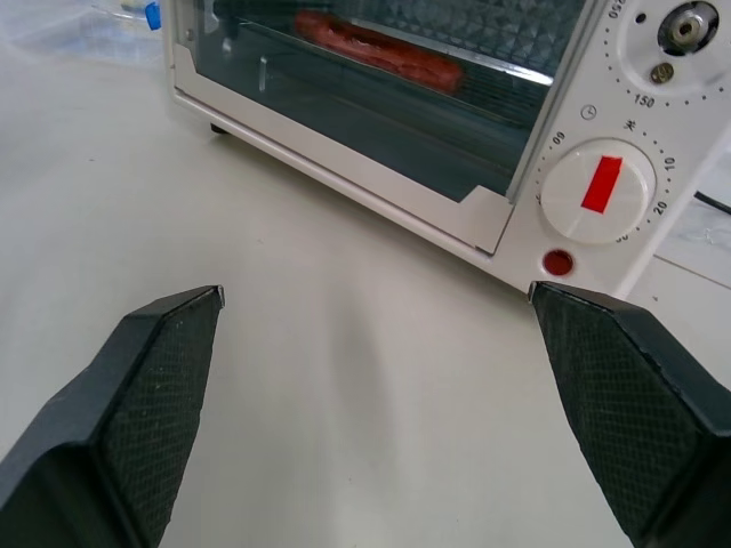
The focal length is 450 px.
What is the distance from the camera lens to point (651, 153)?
17.4 cm

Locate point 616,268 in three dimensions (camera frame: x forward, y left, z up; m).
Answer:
(0.193, -0.111, 0.002)

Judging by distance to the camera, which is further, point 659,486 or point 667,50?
point 667,50

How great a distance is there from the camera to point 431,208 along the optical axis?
9.33 inches

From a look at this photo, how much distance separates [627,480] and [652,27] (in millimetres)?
162

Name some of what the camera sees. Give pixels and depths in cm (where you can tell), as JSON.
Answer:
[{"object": "red sausage", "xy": [383, 51], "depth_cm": 25.2}, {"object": "silver metal sausage tray", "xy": [503, 69]}]

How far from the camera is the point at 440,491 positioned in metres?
0.16

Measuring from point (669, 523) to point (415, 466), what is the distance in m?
0.11

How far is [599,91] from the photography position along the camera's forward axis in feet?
0.58

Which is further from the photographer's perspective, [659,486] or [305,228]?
[305,228]

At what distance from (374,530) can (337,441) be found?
0.04 metres

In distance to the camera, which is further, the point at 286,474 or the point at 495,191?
the point at 495,191

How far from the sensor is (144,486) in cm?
6.5

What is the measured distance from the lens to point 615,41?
166mm

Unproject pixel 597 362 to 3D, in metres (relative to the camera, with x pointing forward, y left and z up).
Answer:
(0.077, -0.041, -0.015)

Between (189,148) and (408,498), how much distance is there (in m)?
0.30

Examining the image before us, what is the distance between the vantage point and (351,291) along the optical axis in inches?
9.74

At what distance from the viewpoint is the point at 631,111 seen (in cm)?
17.2
